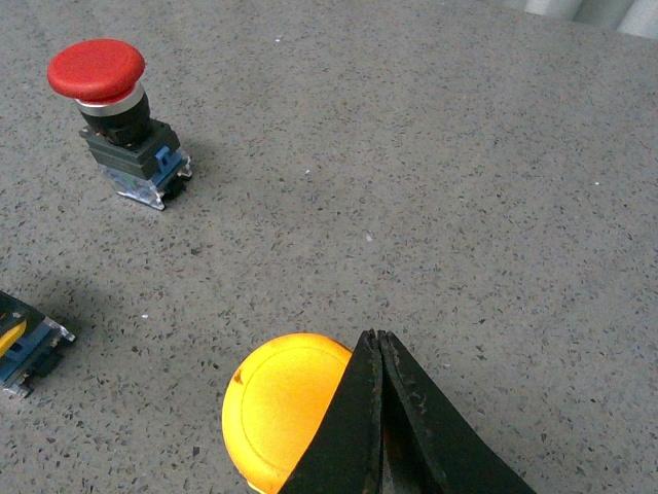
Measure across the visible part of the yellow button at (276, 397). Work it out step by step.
Actual span ≈ 3.6 cm
Endpoints: (240, 471), (309, 333)
Span in pixels = √((309 - 240)² + (471 - 333)²) = 154 px
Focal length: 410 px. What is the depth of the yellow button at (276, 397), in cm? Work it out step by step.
Distance = focal length × actual span / span in pixels = 410 × 3.6 / 154 = 9.6 cm
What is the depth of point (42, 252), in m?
0.210
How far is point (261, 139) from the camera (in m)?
0.261
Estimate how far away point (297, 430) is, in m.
0.096
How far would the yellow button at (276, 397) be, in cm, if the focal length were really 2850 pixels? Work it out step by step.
Distance = focal length × actual span / span in pixels = 2850 × 3.6 / 154 = 66.6 cm
